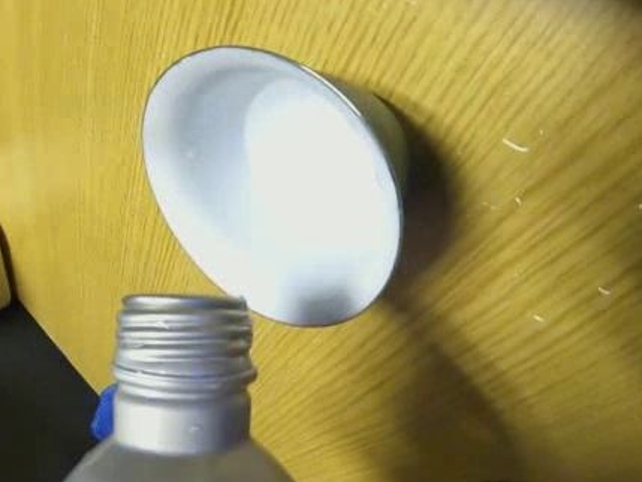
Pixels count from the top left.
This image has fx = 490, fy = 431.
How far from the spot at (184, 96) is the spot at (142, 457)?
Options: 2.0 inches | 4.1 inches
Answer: 4.1 inches
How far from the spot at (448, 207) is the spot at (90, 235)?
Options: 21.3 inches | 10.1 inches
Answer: 10.1 inches
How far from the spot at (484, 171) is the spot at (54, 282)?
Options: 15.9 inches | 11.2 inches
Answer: 15.9 inches
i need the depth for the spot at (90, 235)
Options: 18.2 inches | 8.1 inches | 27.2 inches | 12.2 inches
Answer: 12.2 inches
